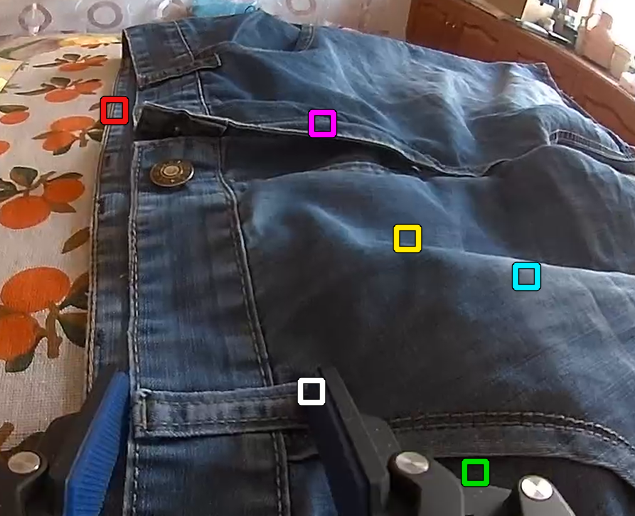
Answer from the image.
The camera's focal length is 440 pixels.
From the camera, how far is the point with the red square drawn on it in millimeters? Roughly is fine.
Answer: 235
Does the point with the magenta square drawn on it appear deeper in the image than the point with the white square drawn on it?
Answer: Yes.
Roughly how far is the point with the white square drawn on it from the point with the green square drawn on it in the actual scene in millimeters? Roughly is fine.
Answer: 51
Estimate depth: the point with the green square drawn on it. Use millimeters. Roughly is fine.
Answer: 103
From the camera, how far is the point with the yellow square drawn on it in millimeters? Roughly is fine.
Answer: 170
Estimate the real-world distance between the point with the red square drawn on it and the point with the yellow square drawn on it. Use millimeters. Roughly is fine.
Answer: 187
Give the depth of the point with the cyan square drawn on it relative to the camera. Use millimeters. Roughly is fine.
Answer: 150
